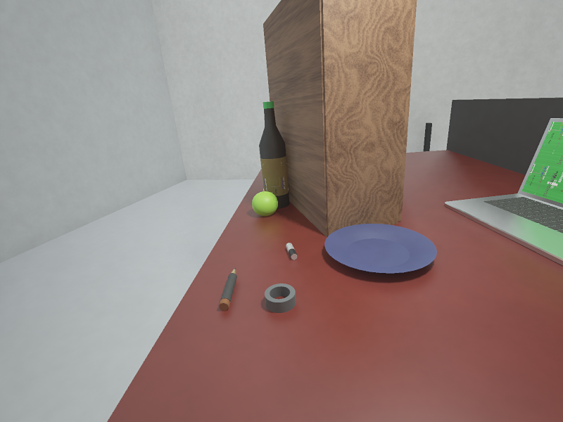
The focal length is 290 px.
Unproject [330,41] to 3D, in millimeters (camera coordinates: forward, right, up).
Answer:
(523, 89, 308)

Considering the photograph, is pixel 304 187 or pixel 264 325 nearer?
pixel 264 325

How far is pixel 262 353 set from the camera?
0.362 meters

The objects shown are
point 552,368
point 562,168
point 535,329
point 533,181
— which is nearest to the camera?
point 552,368

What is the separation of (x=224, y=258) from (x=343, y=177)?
0.993 feet

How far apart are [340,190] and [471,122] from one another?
3.401 ft

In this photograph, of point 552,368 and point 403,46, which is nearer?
point 552,368

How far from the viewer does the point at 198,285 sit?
516mm

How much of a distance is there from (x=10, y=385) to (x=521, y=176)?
6.759ft

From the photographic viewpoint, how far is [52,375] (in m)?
1.169

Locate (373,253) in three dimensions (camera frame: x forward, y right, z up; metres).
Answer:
(0.564, 0.180, -0.083)

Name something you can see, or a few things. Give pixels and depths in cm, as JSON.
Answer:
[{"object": "plate", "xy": [381, 248], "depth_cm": 58.0}, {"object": "bottle", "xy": [274, 158], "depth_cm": 81.1}, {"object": "marker", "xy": [228, 291], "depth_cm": 46.5}]

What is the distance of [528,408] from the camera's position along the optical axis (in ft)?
0.904

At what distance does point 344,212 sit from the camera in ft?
2.116

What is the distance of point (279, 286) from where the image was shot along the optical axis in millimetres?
461

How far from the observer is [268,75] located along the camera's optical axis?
0.913 m

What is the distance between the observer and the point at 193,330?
0.409m

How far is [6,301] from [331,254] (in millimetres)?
2111
